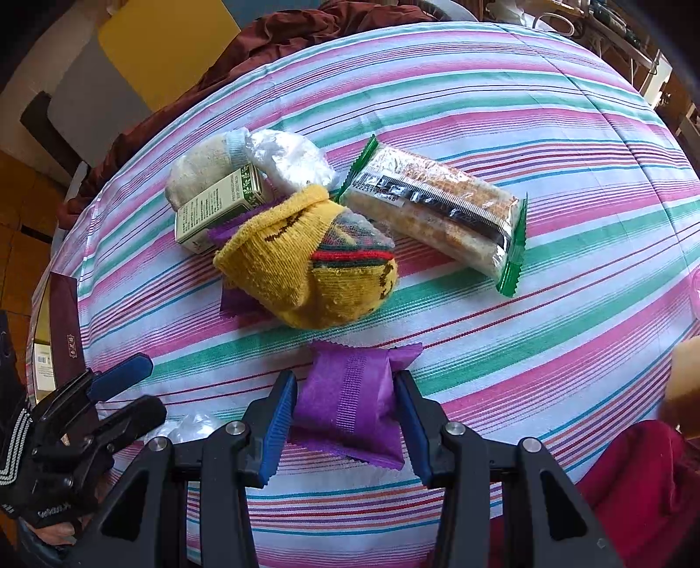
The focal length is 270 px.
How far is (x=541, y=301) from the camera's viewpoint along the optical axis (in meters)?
0.120

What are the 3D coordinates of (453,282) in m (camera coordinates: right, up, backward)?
(0.058, 0.012, -0.135)

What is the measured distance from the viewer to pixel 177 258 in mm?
193

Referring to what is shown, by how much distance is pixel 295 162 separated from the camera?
0.464 ft

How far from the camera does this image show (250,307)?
15.1 cm

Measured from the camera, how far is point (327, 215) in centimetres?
10.7

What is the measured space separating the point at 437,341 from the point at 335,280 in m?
0.065

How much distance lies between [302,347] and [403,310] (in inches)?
2.35

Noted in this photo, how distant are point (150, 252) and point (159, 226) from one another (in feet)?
0.089

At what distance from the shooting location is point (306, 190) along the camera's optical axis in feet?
0.368

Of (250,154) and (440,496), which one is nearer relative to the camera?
(440,496)

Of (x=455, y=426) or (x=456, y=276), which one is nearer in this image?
(x=455, y=426)

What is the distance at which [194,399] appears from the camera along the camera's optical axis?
163 mm

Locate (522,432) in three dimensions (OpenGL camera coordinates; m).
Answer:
(0.095, -0.068, -0.108)

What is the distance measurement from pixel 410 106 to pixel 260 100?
160 mm

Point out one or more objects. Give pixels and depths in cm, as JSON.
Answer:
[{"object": "yellow sock", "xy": [306, 262], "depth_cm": 10.4}, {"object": "purple packet", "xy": [350, 406], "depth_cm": 9.9}]

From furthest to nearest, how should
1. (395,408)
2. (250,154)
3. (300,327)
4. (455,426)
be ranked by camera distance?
(250,154) > (300,327) > (395,408) > (455,426)

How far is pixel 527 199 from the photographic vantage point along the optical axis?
0.130 metres
